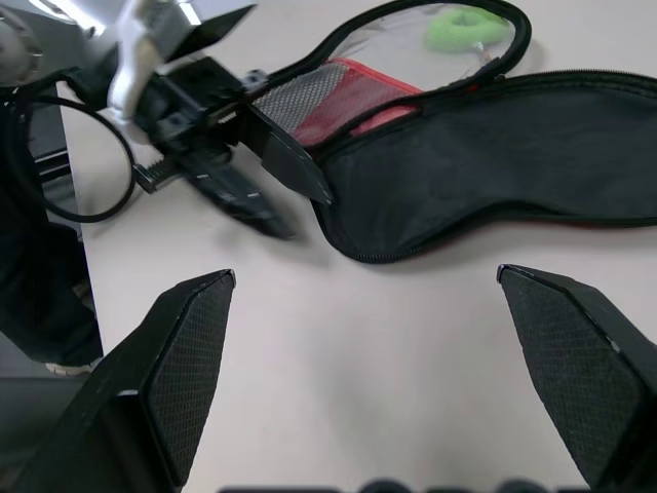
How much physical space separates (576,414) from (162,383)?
0.07 meters

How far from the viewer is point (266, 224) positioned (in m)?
0.21

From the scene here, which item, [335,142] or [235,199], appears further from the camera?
[335,142]

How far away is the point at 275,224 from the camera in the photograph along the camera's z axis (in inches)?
8.49

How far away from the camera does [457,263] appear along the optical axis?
21.5cm

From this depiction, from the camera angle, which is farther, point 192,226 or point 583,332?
point 192,226

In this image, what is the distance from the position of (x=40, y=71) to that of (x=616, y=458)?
12.32 inches

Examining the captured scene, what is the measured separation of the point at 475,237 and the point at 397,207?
47 millimetres

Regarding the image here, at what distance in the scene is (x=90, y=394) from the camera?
5.8 centimetres

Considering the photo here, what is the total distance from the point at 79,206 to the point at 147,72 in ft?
0.51

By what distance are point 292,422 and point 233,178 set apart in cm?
12.5

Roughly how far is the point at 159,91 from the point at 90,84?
0.198 ft

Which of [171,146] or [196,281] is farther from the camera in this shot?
[171,146]

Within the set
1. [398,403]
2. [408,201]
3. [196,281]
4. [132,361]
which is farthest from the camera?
[408,201]

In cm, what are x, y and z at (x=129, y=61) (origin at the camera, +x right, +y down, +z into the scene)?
(-10.0, -9.6, 20.7)

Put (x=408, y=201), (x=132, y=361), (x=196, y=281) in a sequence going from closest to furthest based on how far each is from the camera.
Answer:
(x=132, y=361) → (x=196, y=281) → (x=408, y=201)

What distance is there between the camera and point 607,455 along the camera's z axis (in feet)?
0.21

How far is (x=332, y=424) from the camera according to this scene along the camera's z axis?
0.17m

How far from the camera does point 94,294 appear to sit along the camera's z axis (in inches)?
9.65

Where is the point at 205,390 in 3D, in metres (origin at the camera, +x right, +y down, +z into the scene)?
(-0.024, 0.030, 0.082)

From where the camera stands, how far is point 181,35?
0.19 meters

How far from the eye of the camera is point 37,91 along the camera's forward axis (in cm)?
25.8

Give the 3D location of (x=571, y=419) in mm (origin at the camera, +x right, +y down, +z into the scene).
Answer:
(46, 32, 74)
